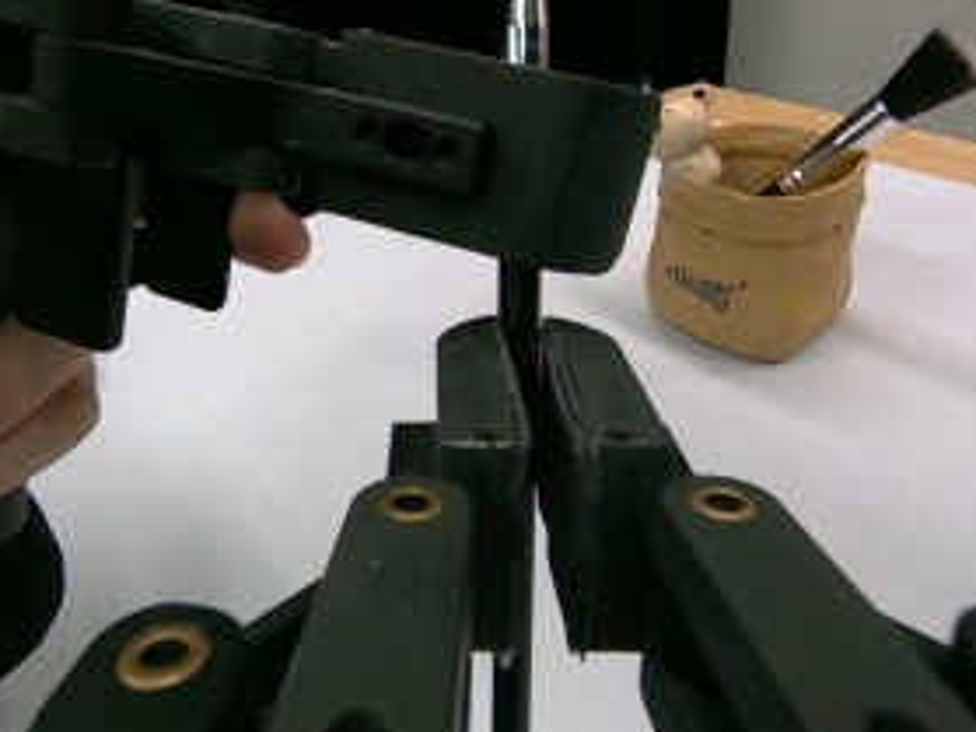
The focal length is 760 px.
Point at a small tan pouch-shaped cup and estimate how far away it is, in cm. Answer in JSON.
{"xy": [750, 253], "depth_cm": 29.1}
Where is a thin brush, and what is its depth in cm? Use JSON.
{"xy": [946, 68], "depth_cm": 25.9}
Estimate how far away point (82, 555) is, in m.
0.292
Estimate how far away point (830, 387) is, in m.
0.300
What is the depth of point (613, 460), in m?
0.072
